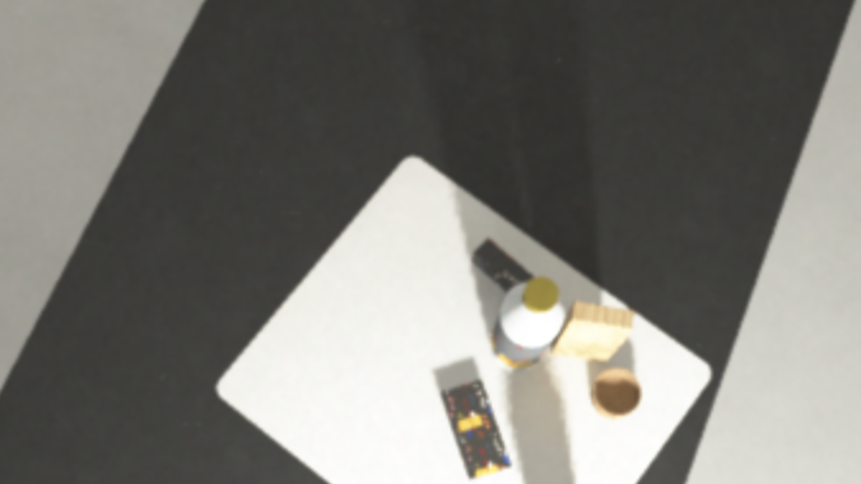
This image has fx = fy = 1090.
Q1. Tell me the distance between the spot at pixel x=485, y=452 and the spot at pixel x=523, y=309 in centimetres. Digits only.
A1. 17.2

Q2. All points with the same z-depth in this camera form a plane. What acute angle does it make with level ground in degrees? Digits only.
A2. 20

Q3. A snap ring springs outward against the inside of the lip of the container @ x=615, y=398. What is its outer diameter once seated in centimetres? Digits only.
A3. 4.4

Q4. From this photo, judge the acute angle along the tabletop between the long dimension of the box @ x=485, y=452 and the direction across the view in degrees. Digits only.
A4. 72

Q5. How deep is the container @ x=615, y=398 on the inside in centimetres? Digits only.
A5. 2.0

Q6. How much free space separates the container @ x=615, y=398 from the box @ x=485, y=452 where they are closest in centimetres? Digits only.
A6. 9.4

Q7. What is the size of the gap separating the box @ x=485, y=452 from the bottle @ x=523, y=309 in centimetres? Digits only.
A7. 2.5

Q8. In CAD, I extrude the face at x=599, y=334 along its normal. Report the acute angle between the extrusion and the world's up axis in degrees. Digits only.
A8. 88

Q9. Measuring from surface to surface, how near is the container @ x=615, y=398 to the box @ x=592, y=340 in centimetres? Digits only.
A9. 1.1

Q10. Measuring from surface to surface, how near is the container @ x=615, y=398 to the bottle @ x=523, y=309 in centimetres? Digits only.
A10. 5.5

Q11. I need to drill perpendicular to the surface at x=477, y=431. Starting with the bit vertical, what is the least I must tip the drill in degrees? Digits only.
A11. 0

